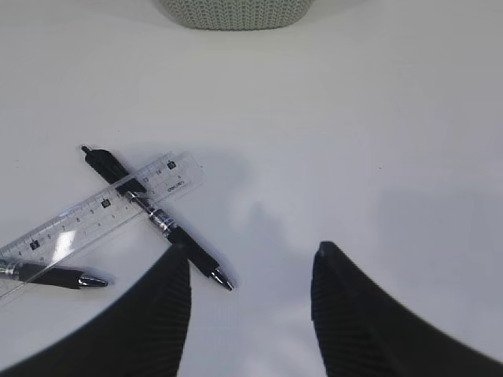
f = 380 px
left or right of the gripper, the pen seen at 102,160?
Left
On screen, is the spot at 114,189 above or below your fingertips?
Above
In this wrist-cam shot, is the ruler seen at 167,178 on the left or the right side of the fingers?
Left
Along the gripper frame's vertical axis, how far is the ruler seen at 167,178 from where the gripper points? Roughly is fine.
4 cm down
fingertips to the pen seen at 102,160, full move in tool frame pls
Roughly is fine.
10 cm left; 3 cm down; 15 cm forward
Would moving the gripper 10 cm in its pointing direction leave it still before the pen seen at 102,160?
Yes
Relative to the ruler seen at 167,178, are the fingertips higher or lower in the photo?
Lower
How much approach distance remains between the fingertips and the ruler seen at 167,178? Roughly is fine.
Roughly 14 cm
